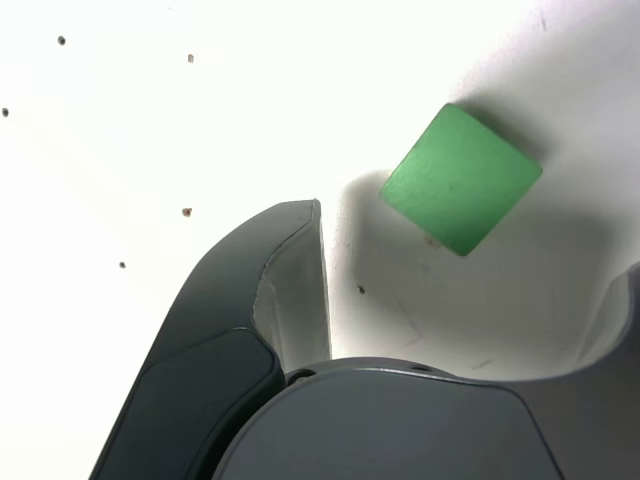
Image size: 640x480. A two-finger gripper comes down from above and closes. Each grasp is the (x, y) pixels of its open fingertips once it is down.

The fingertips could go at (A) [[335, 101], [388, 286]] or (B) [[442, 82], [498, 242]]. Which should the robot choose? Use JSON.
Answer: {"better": "B", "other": "slips"}

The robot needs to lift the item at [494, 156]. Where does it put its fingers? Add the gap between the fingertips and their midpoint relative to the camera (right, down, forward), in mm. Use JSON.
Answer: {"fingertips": [[389, 130], [513, 221]], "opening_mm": 65, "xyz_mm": [57, -27, 164]}

